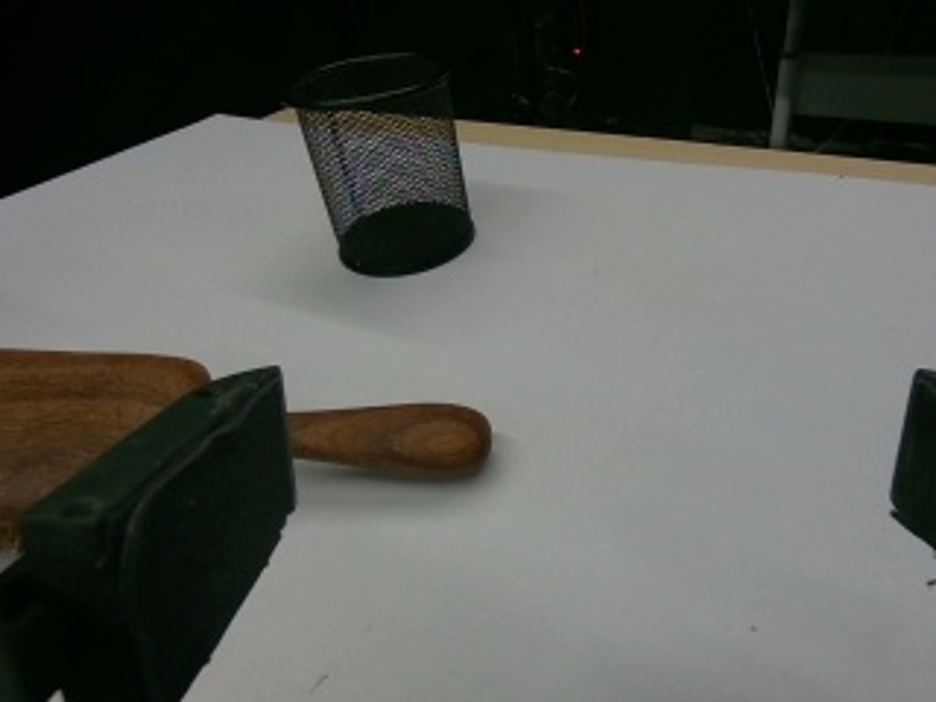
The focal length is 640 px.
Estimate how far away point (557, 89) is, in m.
2.058
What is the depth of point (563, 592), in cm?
19.4
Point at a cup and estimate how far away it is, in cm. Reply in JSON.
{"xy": [372, 103], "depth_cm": 29.9}
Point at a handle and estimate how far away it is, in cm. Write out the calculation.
Pixel: (425, 443)
Edge pixels: (390, 408), (390, 472)
Size in the image = 472 − 408 = 64 px
Actual size ≈ 2.3 cm
Depth = focal length × actual size ÷ size in the image = 640 × 2.3 ÷ 64 = 23.0 cm
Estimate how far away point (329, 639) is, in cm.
19.1
